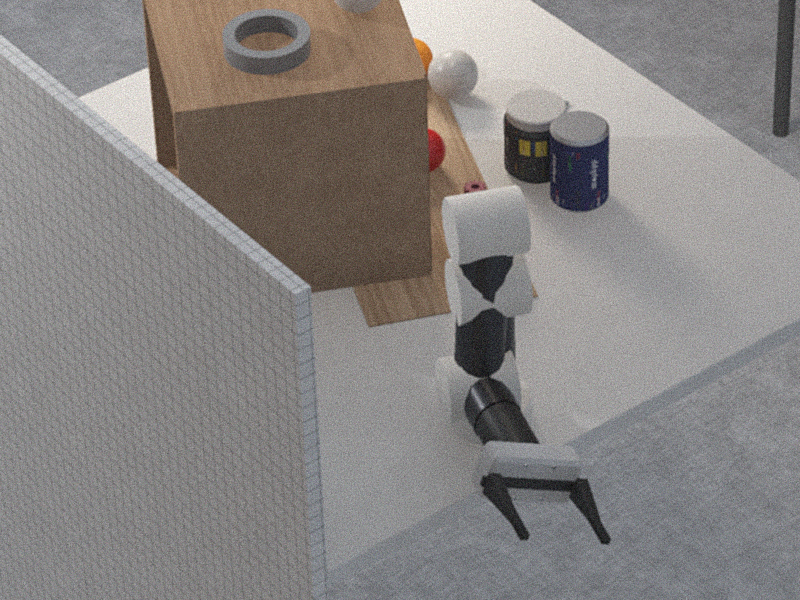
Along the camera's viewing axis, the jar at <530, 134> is 4.2 m out.
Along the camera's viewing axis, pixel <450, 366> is 3.8 m out.
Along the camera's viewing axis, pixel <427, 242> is 4.0 m out.
